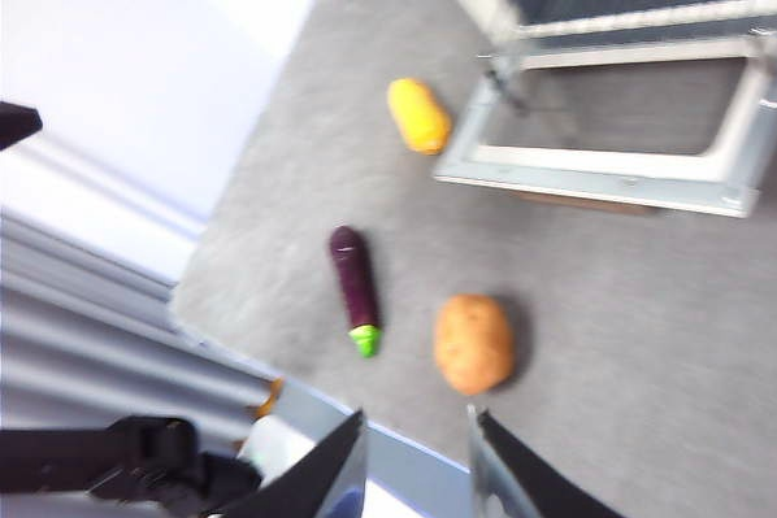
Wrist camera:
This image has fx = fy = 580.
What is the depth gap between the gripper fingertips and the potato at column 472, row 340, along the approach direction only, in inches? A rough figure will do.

12 inches

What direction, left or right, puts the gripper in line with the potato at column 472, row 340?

Right

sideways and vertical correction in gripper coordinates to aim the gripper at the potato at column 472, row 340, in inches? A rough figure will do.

1 inch right, 5 inches down

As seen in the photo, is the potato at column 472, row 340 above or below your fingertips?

Above

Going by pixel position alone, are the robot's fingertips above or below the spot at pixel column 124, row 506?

Above

